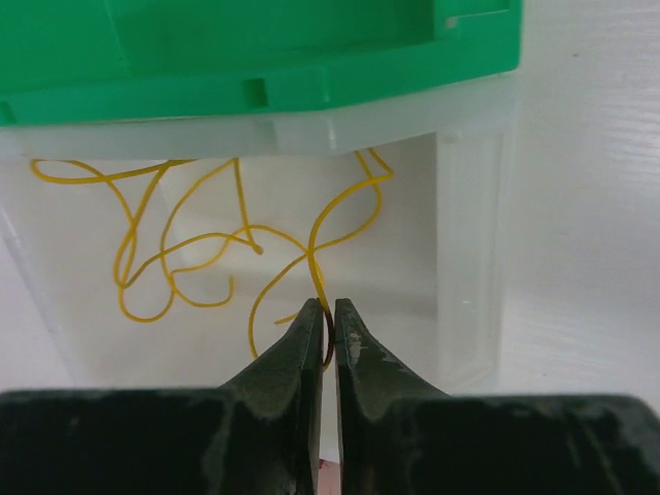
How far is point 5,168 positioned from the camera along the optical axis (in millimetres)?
158

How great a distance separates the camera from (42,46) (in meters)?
0.17

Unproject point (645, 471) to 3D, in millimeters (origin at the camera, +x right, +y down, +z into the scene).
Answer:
(21, 15, 29)

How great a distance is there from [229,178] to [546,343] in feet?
0.53

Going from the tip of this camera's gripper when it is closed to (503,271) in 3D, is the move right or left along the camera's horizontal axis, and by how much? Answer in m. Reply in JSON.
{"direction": "right", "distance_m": 0.073}

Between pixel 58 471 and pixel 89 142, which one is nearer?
pixel 58 471

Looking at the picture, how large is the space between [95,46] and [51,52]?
0.02 m

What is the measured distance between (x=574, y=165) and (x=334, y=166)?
92 mm

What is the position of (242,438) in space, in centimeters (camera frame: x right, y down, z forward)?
(-0.7, 1.5, 3.5)

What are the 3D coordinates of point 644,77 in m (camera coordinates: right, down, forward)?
(0.099, -0.053, 0.138)

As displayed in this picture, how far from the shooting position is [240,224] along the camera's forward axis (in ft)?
0.74

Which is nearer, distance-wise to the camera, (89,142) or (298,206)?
(89,142)

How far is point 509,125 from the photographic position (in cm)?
15.1

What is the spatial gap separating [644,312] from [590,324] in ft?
0.06

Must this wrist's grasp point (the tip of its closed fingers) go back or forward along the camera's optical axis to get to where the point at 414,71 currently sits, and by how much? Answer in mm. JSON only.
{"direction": "back", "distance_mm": 42}

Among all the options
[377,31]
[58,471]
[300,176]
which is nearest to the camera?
[58,471]

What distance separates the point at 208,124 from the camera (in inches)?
4.43

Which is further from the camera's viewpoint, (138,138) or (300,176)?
(300,176)

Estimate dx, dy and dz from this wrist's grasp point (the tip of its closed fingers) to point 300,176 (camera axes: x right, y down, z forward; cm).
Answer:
(-1.3, -5.1, 5.1)

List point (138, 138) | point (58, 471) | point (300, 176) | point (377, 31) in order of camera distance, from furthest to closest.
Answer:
point (300, 176) > point (377, 31) > point (138, 138) > point (58, 471)

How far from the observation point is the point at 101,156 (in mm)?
132

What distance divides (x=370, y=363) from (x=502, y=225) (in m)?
0.11

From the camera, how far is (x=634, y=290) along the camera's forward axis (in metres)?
0.17

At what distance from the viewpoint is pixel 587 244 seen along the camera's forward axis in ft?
0.55

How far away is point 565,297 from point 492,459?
0.17m

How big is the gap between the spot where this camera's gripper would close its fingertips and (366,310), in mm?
74

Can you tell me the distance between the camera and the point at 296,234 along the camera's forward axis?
21.6 centimetres
